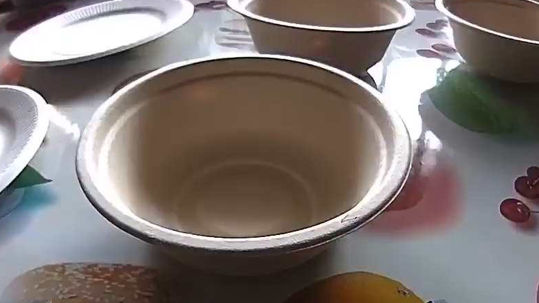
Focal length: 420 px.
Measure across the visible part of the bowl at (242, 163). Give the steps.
True span ≈ 12.0 cm
Edges: (76, 164), (409, 164)
Span in pixels = 409 − 76 = 333 px
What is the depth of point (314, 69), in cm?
20.1
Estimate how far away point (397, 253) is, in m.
0.17
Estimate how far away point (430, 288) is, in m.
0.15
